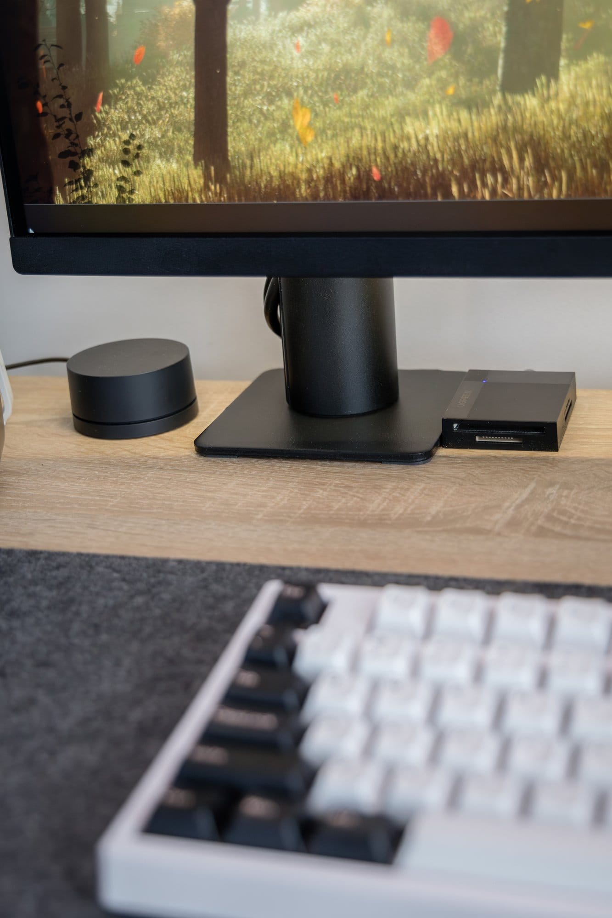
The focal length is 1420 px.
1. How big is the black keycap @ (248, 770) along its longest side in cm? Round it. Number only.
4
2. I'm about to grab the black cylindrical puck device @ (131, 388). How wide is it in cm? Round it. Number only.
6
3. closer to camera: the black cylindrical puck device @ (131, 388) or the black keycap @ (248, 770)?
black keycap
